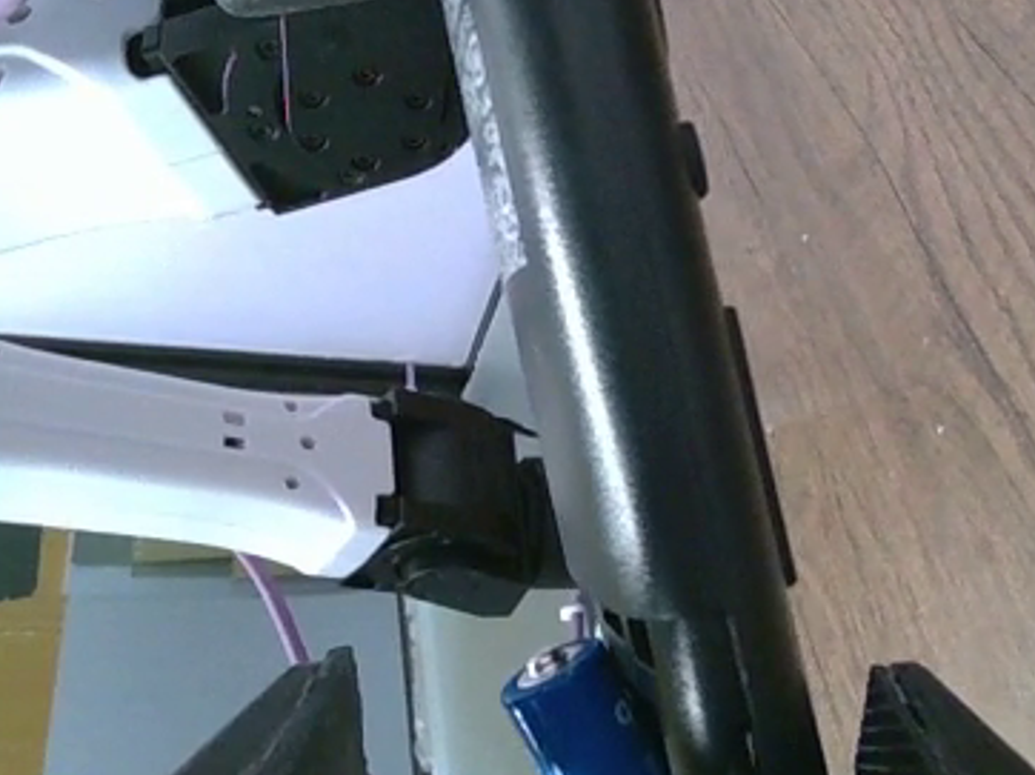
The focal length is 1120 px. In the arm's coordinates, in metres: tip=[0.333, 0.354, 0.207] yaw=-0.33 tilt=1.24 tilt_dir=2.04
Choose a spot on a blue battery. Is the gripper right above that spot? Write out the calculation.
Blue battery: at (590, 733)
Where the gripper would land: (650, 728)
Error right in the image ~ 0.003 m
Error up in the image ~ 0.000 m
Image right, in the arm's axes = (cos(yaw), sin(yaw)) = (cos(-0.33), sin(-0.33)) = (0.946, -0.324)
Image up, in the arm's axes = (-sin(yaw), cos(yaw)) = (0.324, 0.946)
Move = error right * image right + error up * image up = 0.003 * (0.946, -0.324) + 0.000 * (0.324, 0.946) = (0.003, -0.001) m
Goal = tip + move = (0.333, 0.354) + (0.003, -0.001) = (0.336, 0.353) m
Length of the move = sqrt(0.003**2 + (-0.001)**2) = 0.003 m
Lined up (within 0.02 m)? 0.003 < 0.02, so yes
